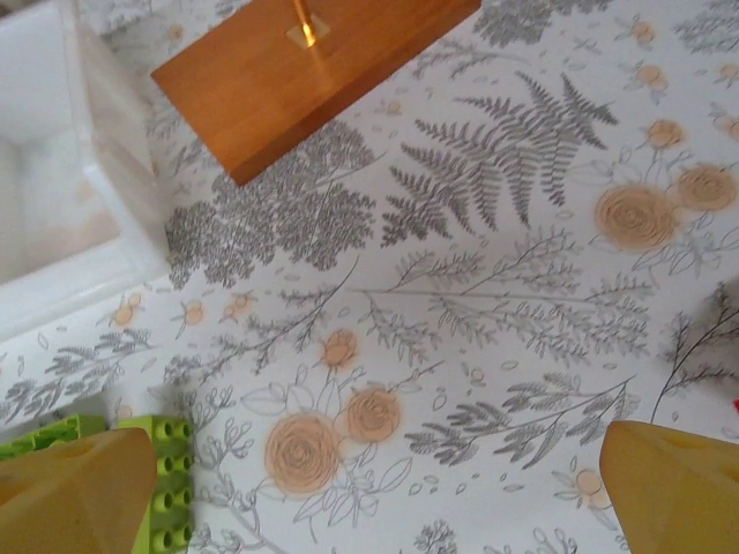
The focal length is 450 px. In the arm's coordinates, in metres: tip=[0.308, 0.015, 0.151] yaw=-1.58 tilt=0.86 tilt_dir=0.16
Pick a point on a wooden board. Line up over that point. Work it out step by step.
Wooden board: at (252, 92)
Where the gripper would land: (431, 460)
Error right in the image ≈ -0.102 m
Error up in the image ≈ 0.229 m
Image right, in the arm's axes = (cos(yaw), sin(yaw)) = (cos(-1.58), sin(-1.58)) = (-0.009, -1.000)
Image up, in the arm's axes = (-sin(yaw), cos(yaw)) = (1.000, -0.009)
Move = error right * image right + error up * image up = -0.102 * (-0.009, -1.000) + 0.229 * (1.000, -0.009) = (0.230, 0.100) m
New position = tip + move = (0.308, 0.015) + (0.230, 0.100) = (0.538, 0.115) m
Distance to move = sqrt(0.230^2 + 0.100^2) = 0.251 m
Lined up already (within 0.02 m)? 0.251 >= 0.02, so no
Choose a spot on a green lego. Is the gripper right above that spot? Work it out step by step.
Green lego: at (165, 533)
Where the gripper would land: (431, 460)
Error right in the image ≈ -0.121 m
Error up in the image ≈ -0.030 m
Image right, in the arm's axes = (cos(yaw), sin(yaw)) = (cos(-1.58), sin(-1.58)) = (-0.009, -1.000)
Image up, in the arm's axes = (-sin(yaw), cos(yaw)) = (1.000, -0.009)
Move = error right * image right + error up * image up = -0.121 * (-0.009, -1.000) + (-0.030) * (1.000, -0.009) = (-0.029, 0.121) m
New position = tip + move = (0.308, 0.015) + (-0.029, 0.121) = (0.279, 0.136) m
Distance to move = sqrt((-0.029)^2 + 0.121^2) = 0.124 m
Lined up (within 0.02 m)? 0.124 >= 0.02, so no
